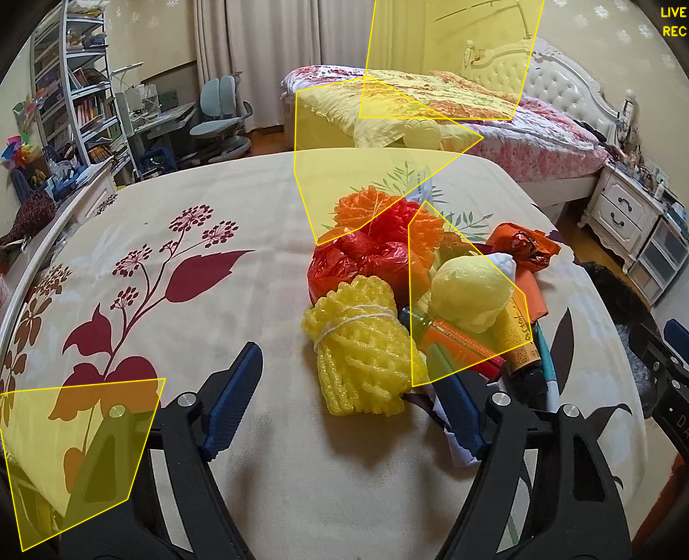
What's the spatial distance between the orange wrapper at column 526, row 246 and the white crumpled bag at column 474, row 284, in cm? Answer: About 8.8 centimetres.
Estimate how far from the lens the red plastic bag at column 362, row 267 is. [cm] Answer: About 15.1 centimetres.
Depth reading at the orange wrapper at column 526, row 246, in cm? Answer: About 17.2 centimetres.
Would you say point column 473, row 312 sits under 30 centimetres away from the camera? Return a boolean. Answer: True
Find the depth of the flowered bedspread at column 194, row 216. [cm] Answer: About 26.9 centimetres.
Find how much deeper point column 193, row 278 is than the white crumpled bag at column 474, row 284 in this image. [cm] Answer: About 6.9 centimetres.
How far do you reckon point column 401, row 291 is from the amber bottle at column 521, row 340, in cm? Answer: About 8.2 centimetres.
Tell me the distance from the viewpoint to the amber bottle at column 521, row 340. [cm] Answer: About 13.1 centimetres.
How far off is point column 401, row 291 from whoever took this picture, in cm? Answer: About 15.4 centimetres.
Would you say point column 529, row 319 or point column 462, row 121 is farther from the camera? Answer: Point column 462, row 121.
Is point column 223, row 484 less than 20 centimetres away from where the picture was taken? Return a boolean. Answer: True
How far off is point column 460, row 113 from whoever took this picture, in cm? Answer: About 63.0 centimetres.
